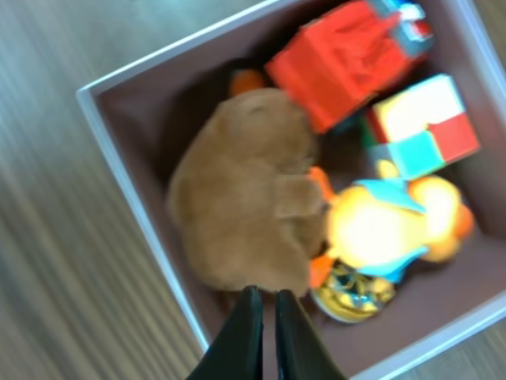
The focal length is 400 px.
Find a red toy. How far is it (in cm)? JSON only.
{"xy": [355, 50], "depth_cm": 19.8}
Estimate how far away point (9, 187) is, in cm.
26.7
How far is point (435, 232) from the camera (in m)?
0.231
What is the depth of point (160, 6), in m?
0.277
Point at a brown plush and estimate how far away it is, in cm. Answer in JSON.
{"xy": [246, 200], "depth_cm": 20.4}
